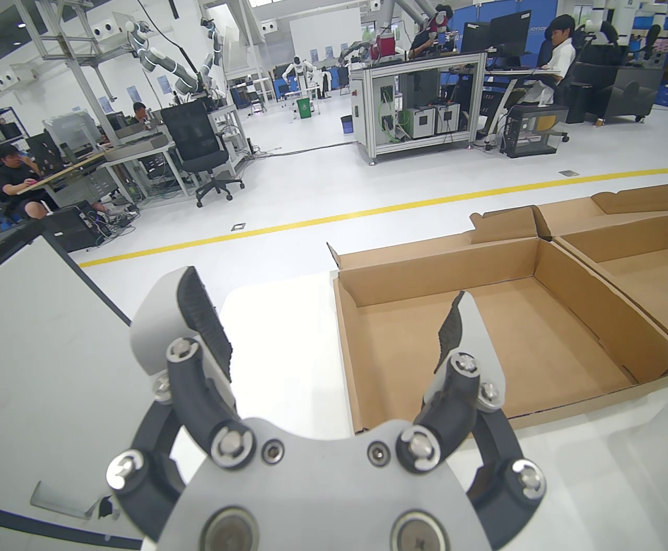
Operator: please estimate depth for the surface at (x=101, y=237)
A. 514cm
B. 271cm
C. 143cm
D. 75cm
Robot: B.
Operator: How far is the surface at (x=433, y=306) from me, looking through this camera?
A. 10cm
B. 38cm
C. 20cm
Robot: B.
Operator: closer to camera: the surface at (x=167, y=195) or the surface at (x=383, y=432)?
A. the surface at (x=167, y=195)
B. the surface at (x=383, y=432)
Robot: B.
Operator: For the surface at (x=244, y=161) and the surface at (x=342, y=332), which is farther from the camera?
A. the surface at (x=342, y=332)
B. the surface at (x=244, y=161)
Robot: B.
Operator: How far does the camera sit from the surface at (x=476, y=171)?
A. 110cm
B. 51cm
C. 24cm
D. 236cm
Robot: D.
